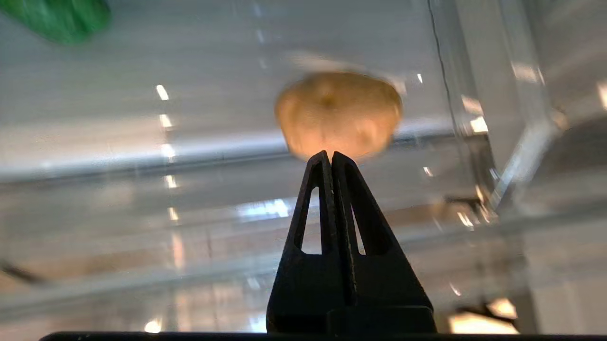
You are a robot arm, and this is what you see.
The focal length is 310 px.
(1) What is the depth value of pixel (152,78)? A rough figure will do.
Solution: About 10 in.
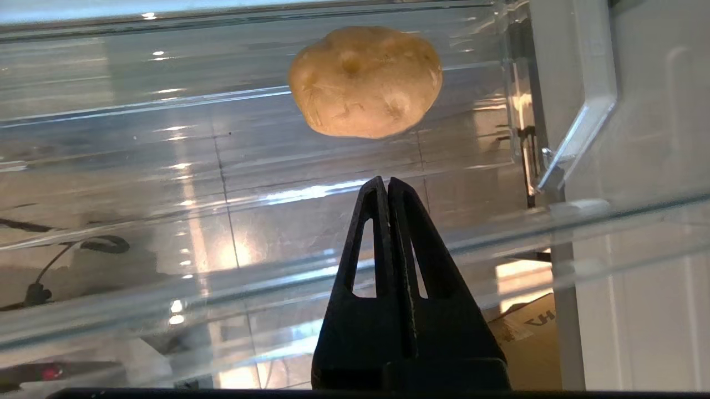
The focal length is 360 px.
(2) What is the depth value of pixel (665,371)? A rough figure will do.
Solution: About 11 in.
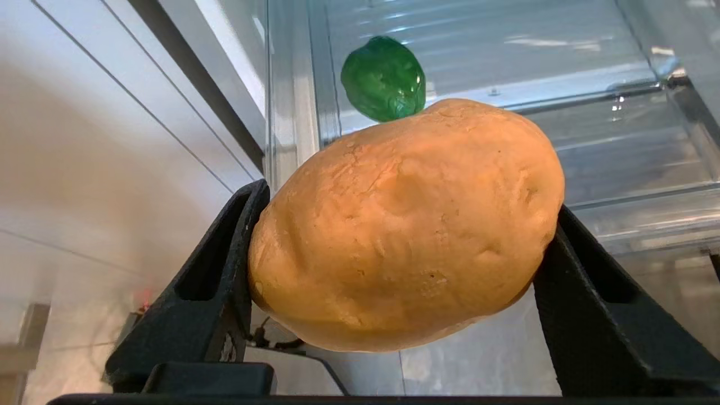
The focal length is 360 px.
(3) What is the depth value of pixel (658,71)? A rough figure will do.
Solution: About 17 in.
